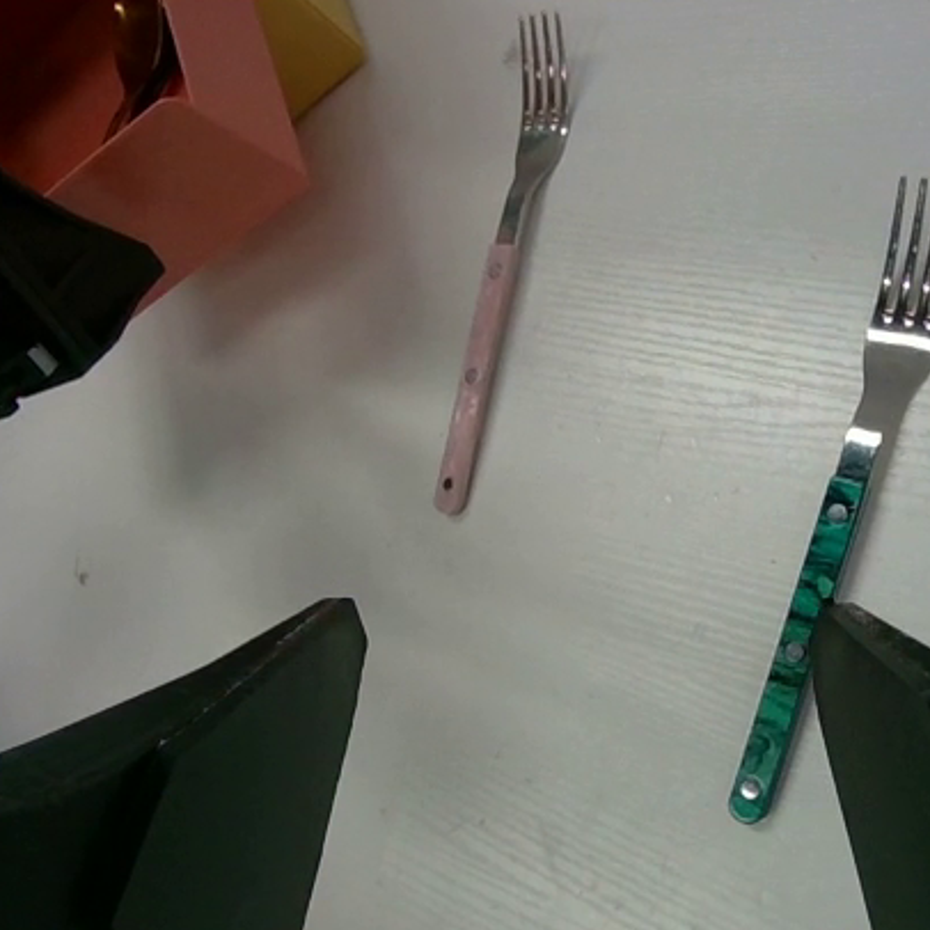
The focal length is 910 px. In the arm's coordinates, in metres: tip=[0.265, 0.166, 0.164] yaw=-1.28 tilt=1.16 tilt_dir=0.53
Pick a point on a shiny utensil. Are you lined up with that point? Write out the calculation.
Shiny utensil: at (901, 342)
Spot straight below the gripper: (833, 665)
Offset right in the image ≈ 0.031 m
Offset up in the image ≈ 0.103 m
Image right, in the arm's axes = (cos(yaw), sin(yaw)) = (cos(-1.28), sin(-1.28)) = (0.287, -0.958)
Image up, in the arm's axes = (-sin(yaw), cos(yaw)) = (0.958, 0.287)
Move = offset right × image right + offset up × image up = 0.031 × (0.287, -0.958) + 0.103 × (0.958, 0.287) = (0.108, 0.000) m
Target = tip + move = (0.265, 0.166) + (0.108, 0.000) = (0.373, 0.166) m
Distance to move = √(0.108² + 0.000²) = 0.108 m
Lined up (within 0.02 m)? 0.108 ≥ 0.02, so no
